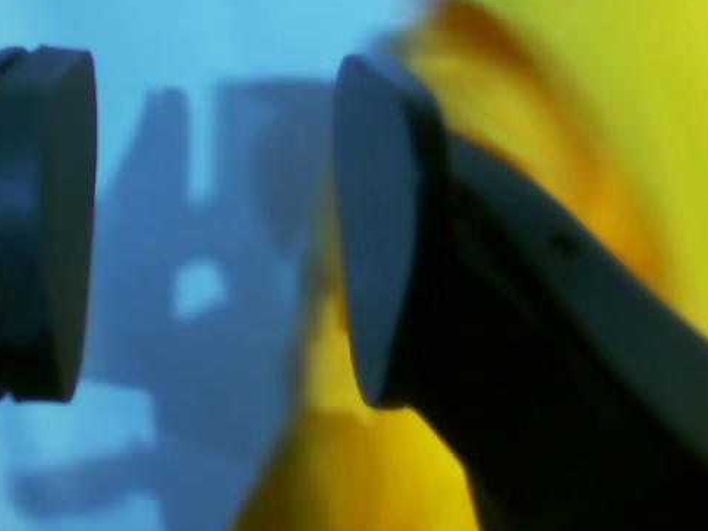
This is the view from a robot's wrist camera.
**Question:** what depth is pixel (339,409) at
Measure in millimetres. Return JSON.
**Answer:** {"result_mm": 203}

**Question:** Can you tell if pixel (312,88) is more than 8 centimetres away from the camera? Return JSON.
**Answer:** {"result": true}

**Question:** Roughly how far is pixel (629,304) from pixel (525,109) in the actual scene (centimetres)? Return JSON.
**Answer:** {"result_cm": 10.3}

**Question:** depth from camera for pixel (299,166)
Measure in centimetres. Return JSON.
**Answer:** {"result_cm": 19.8}

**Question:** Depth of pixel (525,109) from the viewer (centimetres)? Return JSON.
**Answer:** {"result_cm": 17.2}

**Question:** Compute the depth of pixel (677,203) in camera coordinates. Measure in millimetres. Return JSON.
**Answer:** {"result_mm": 169}

